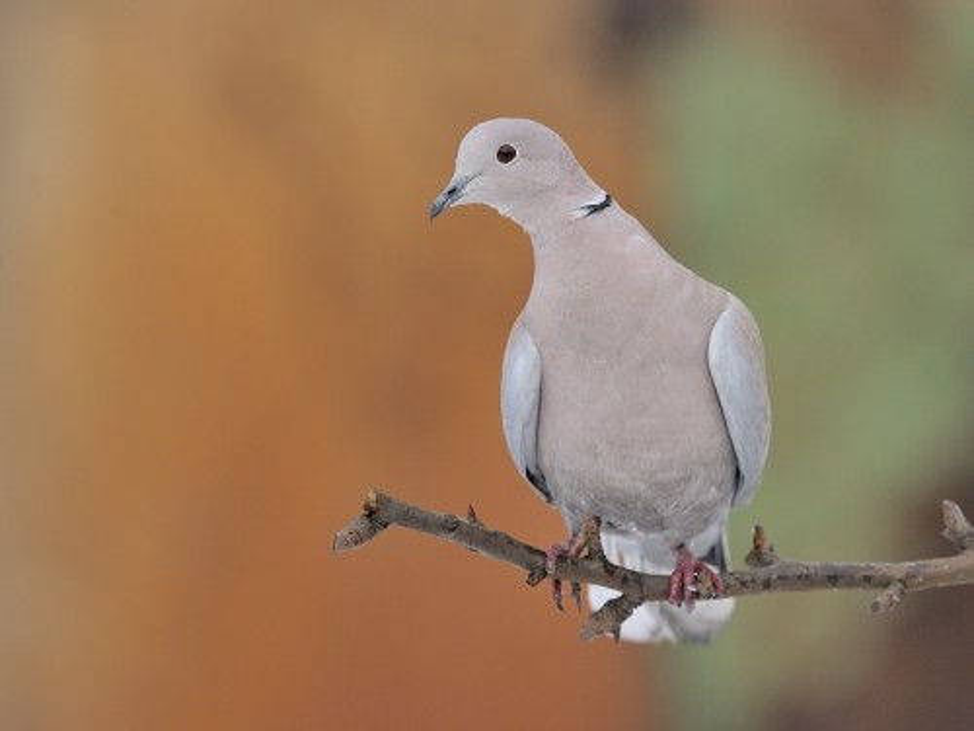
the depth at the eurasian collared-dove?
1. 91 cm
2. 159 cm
1
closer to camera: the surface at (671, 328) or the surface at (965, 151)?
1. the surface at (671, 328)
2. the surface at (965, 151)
1
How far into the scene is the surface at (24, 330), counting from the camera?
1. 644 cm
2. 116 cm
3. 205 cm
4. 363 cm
2
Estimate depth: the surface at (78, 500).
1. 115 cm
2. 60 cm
1
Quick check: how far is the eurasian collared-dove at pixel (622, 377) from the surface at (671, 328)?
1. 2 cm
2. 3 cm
2
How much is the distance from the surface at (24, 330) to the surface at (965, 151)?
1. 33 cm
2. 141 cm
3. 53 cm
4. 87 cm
3
